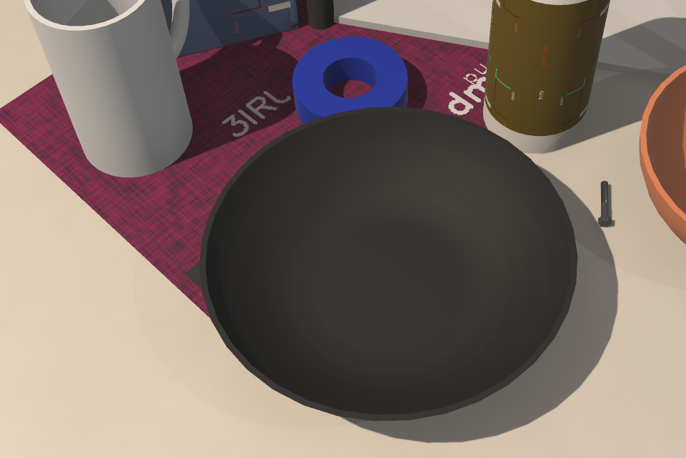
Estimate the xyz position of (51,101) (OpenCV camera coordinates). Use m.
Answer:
(-0.177, -0.078, 0.630)

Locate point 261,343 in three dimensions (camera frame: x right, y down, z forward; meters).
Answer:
(-0.040, 0.056, 0.502)

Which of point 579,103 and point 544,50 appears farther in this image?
point 579,103

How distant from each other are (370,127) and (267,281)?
10.3cm

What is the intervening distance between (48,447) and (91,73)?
0.186 m

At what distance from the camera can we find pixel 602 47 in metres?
0.624

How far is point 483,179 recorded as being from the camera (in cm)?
55.2

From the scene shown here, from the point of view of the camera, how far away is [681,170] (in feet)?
1.848

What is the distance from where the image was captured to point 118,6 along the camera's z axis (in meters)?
0.569

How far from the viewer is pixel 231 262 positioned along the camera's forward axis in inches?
20.68

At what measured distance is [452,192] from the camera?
0.559m

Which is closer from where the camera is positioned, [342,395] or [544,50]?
[342,395]

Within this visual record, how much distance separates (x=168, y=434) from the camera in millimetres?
500

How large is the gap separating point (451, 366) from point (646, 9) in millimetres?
280

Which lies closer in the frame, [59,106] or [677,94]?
[677,94]

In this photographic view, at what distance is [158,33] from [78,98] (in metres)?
0.055

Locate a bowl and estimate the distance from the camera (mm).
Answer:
(388, 263), 544 mm

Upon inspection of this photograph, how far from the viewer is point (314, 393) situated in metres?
0.481
